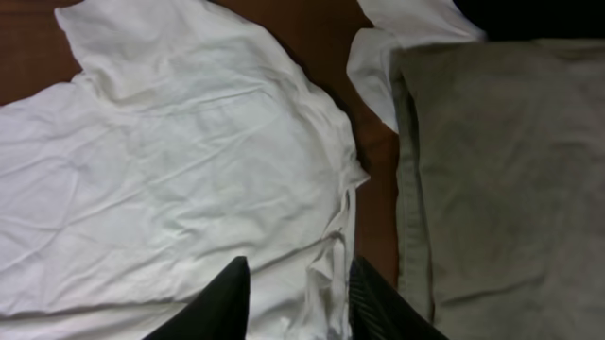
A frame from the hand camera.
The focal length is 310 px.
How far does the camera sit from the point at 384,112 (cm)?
About 29 cm

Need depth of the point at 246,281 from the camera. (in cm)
About 9 cm

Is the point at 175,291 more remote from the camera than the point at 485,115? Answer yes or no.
Yes

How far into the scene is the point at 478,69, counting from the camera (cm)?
About 24 cm

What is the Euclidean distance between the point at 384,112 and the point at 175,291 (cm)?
About 27 cm

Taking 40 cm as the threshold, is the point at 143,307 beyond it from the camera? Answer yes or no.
No

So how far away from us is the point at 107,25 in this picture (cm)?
About 31 cm

